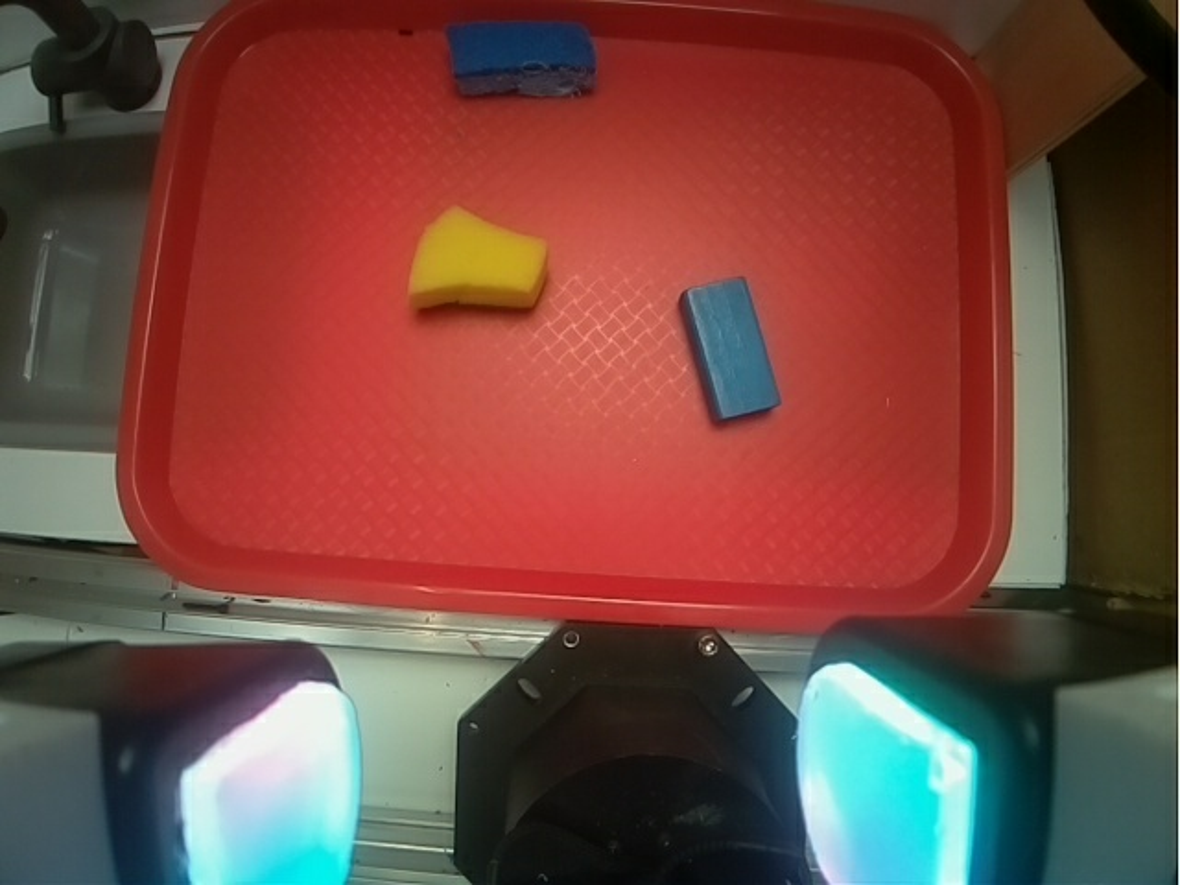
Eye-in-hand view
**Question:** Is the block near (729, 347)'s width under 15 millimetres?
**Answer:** No

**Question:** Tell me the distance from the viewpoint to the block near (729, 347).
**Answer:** 27.1 centimetres

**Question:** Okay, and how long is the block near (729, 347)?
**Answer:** 6.2 centimetres

